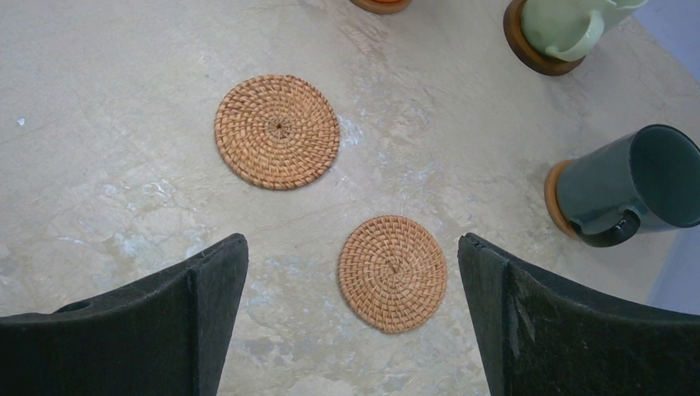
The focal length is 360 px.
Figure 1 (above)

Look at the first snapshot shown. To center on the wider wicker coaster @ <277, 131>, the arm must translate left.
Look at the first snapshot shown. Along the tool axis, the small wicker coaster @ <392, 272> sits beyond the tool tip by 6.5 cm.
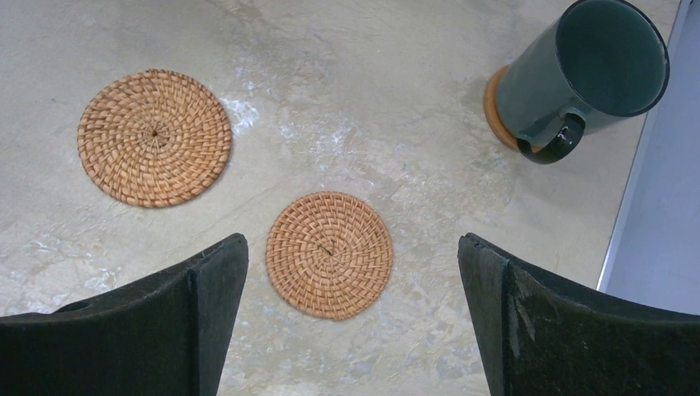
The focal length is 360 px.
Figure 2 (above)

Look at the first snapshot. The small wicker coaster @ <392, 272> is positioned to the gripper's right.
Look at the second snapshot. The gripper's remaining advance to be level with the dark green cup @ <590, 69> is 19.7 cm.
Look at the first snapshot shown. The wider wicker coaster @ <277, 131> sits 31.0 cm from the camera.
